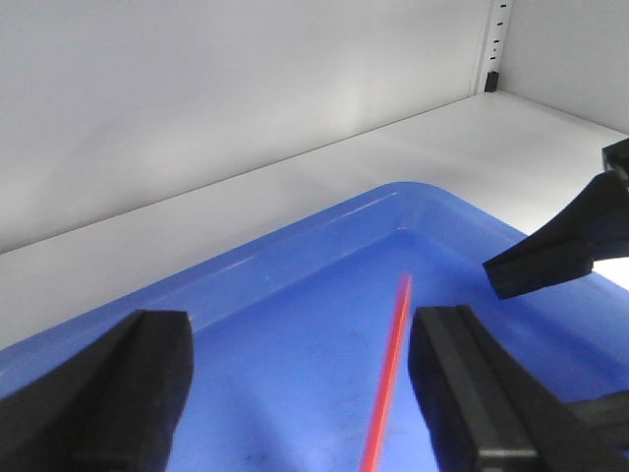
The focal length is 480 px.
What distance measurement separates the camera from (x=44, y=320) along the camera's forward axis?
1.025 ft

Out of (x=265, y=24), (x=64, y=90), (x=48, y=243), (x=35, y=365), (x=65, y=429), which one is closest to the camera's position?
(x=65, y=429)

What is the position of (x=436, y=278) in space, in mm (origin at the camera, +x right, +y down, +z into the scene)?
(90, 44, 331)

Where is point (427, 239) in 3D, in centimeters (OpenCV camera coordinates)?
(9.2, 1.9, 36.3)

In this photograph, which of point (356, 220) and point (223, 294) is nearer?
point (223, 294)

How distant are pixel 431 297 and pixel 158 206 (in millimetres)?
238

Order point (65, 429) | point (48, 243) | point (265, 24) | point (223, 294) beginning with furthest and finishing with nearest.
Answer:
point (265, 24)
point (48, 243)
point (223, 294)
point (65, 429)

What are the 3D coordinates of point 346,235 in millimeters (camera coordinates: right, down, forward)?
(31, 16, 350)

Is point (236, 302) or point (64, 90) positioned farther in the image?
point (64, 90)

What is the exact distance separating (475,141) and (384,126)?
0.314 ft

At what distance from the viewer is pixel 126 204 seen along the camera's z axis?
16.37 inches

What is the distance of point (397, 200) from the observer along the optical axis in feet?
1.205

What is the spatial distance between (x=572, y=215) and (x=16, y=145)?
355 mm

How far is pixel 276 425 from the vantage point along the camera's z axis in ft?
0.805

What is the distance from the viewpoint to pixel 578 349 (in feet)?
0.923

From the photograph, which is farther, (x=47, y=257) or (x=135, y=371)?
(x=47, y=257)

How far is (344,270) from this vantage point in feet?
1.108

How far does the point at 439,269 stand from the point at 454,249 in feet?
0.070

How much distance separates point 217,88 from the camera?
41.4 centimetres

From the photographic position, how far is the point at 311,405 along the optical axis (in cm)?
25.4

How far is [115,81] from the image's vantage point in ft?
1.198

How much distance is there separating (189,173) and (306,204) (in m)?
0.111

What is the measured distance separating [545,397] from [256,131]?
0.400 metres
